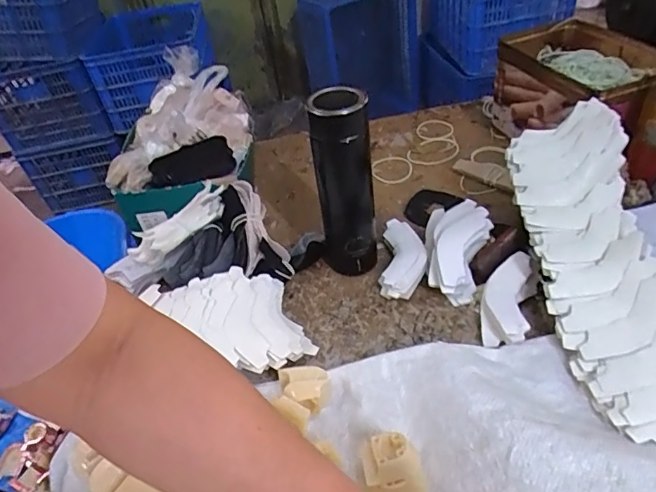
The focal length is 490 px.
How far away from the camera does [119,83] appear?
68.51 inches

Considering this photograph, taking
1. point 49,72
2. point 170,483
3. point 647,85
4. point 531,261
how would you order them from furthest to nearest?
point 49,72 → point 647,85 → point 531,261 → point 170,483

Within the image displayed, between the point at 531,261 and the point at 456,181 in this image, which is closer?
the point at 531,261

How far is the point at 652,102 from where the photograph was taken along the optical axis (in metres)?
0.614

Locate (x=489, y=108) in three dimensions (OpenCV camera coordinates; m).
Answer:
(0.295, -0.251, 0.886)

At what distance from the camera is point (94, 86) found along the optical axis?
1.770m

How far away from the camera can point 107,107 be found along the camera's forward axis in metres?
1.805

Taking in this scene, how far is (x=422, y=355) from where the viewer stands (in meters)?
0.480

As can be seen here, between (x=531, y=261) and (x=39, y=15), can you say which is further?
(x=39, y=15)

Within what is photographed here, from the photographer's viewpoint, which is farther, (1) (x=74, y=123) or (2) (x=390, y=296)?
(1) (x=74, y=123)

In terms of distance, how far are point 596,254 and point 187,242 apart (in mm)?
468

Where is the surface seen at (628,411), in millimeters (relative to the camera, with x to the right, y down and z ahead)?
(264, 146, 427)

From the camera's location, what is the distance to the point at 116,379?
262 millimetres

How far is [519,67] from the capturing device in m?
0.748

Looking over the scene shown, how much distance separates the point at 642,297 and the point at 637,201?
0.670 ft

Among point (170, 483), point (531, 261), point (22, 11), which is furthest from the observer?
point (22, 11)

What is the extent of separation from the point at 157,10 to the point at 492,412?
2.221 metres

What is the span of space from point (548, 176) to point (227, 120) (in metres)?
0.450

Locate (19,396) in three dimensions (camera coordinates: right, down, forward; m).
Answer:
(-0.166, 0.081, 0.261)

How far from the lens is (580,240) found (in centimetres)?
53.8

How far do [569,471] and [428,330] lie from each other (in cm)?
19.4

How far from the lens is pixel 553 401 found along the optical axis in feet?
1.480

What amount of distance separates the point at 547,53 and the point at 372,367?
0.620 meters
